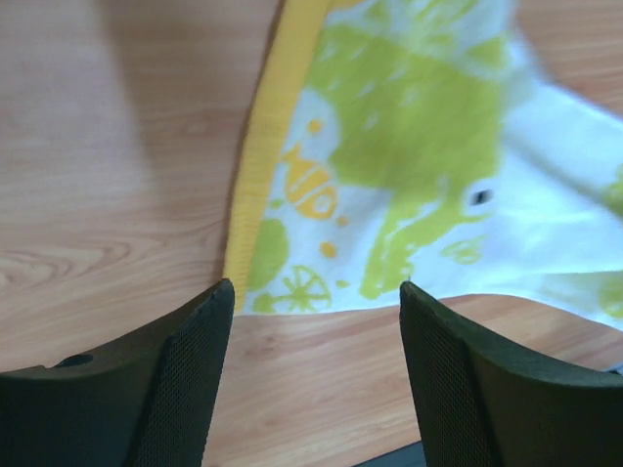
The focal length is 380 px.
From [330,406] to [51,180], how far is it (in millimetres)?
306

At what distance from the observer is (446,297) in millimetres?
325

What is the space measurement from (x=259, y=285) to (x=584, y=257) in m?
0.291

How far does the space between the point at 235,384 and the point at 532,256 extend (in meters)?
0.272

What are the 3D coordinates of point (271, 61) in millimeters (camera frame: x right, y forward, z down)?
(-18, 176, -80)

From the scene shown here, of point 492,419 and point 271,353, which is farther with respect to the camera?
point 271,353

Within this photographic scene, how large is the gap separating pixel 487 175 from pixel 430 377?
19.6 cm

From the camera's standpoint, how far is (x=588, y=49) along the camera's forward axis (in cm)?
22.8

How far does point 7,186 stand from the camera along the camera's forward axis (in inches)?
6.68

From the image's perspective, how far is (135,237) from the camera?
20.3 cm

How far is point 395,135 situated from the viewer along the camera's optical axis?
220 mm

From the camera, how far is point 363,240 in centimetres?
25.3

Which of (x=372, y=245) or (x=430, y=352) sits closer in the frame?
(x=430, y=352)

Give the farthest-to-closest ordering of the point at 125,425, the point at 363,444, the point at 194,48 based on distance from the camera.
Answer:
the point at 363,444 > the point at 194,48 > the point at 125,425

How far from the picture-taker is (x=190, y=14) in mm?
156

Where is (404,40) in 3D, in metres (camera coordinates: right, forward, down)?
(0.047, 0.190, -0.097)

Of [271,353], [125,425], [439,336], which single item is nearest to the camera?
[125,425]

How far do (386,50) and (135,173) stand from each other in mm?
138

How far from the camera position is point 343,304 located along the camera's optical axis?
283mm

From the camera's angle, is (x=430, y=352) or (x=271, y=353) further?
(x=271, y=353)

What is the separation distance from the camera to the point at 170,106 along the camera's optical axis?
17.3 centimetres

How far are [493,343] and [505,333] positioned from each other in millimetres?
367

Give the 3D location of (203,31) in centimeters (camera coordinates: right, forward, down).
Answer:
(-4.5, 16.1, -8.5)
